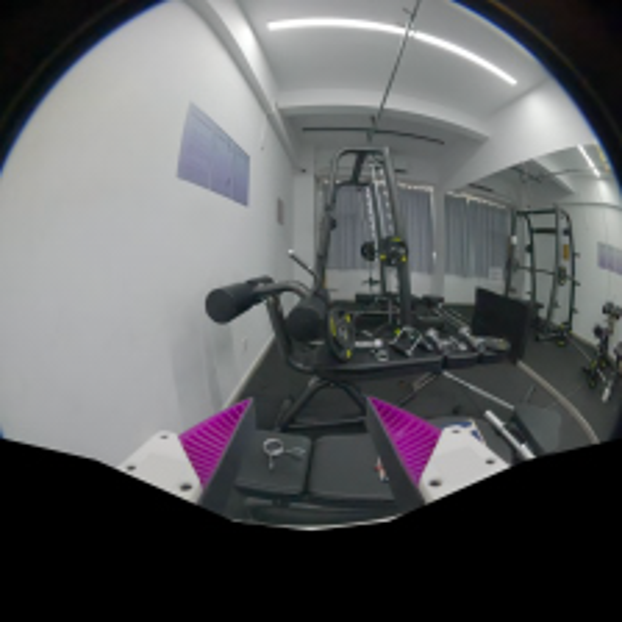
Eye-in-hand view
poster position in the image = <215, 145>
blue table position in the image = Not in frame.
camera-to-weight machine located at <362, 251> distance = 12.4 ft.
